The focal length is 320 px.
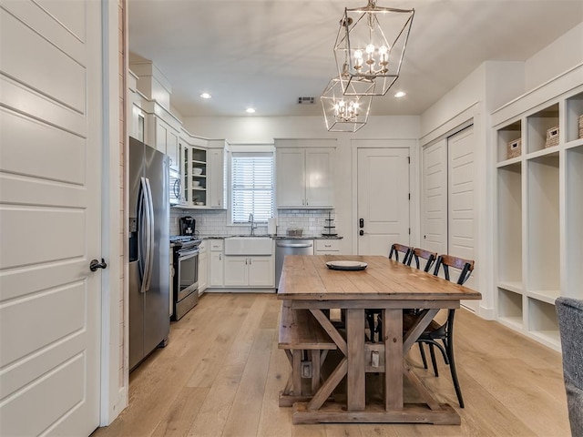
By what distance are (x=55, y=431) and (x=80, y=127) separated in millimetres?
1428

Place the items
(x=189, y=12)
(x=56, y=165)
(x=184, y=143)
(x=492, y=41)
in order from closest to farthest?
(x=56, y=165) < (x=189, y=12) < (x=492, y=41) < (x=184, y=143)

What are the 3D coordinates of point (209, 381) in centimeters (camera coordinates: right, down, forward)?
(-57, 115, 228)

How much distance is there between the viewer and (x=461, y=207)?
13.9 ft

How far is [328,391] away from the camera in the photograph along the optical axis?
1.83 metres

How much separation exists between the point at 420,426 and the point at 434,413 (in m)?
0.10

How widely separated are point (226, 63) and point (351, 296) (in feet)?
10.1

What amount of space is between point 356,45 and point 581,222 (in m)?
2.59

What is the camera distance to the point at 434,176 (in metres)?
5.02

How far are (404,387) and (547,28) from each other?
343 centimetres

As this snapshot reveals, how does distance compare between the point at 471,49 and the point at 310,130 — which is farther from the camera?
the point at 310,130

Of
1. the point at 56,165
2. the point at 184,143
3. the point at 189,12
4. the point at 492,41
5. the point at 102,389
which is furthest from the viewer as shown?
the point at 184,143

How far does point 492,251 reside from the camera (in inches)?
144

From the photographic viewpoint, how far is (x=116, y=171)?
73.2 inches

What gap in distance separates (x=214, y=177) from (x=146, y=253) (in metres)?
2.96

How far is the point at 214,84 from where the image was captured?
13.7ft

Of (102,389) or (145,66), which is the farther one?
(145,66)

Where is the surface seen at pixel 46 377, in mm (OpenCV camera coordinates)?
(-1063, 688, 1405)

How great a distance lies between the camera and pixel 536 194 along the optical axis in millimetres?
3230

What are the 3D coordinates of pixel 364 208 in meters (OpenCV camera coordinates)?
(1.25, -0.18, 5.52)

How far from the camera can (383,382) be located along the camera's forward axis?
6.55 ft

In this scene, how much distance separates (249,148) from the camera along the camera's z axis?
5.60 metres
